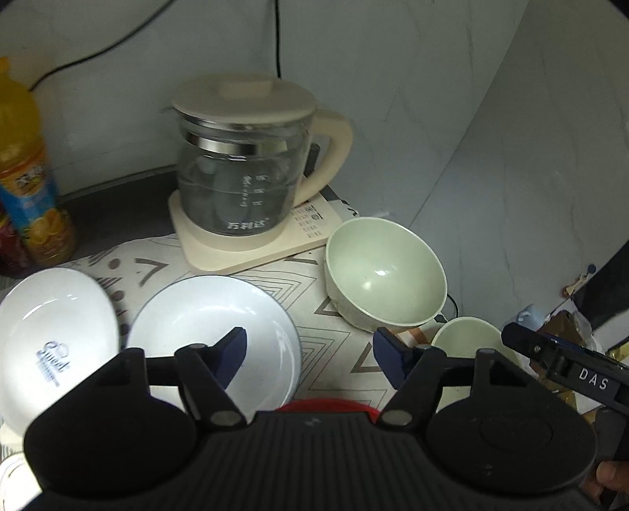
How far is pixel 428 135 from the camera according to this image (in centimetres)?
67.6

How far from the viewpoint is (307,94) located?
276mm

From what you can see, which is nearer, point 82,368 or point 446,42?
point 82,368

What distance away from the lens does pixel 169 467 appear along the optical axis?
41 mm

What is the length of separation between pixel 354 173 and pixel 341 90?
0.759 ft

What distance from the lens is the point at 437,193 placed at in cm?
92.3

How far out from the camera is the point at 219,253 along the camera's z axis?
0.34 m

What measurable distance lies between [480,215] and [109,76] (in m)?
0.97

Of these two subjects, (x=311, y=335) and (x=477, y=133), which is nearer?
(x=311, y=335)

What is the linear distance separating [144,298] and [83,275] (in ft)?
0.26

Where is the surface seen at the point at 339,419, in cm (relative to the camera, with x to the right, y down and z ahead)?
(0.6, 3.5, 5.9)

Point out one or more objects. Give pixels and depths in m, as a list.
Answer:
- white plate (214,330): 0.298 m

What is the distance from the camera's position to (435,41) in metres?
0.42

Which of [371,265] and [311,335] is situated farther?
[371,265]

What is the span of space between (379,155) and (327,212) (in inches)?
12.21

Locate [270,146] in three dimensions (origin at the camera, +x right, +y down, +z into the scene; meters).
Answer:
(-0.037, -0.107, 0.251)

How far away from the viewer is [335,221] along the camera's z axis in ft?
1.37

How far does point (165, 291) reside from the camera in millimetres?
281
